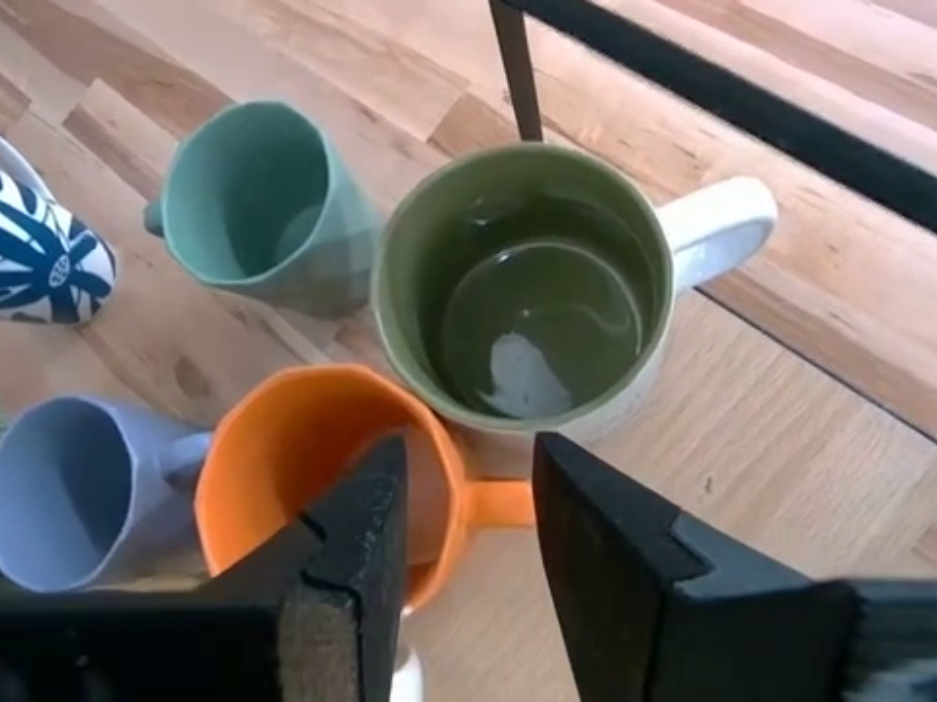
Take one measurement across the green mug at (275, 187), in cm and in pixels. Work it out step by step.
Real size ≈ 8.7 cm
Endpoints: (244, 294), (297, 114)
Apparent size = √((297 − 244)² + (294 − 114)²) = 188 px
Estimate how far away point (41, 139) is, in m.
0.463
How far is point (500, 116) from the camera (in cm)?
35.9
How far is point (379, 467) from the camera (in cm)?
8.9
